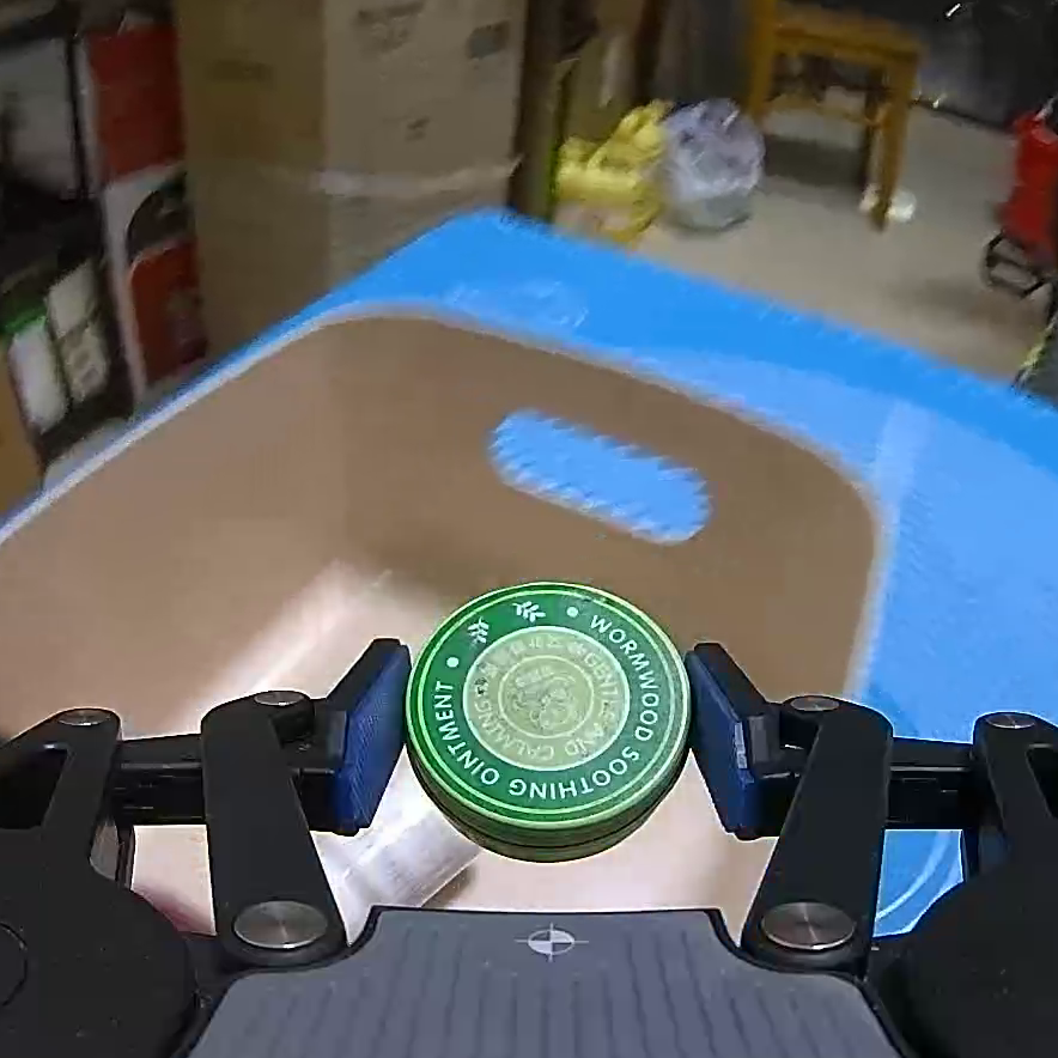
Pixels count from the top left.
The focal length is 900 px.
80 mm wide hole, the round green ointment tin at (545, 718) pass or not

yes

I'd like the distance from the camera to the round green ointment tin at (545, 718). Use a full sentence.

The camera sees the round green ointment tin at (545, 718) at a depth of 118 mm.

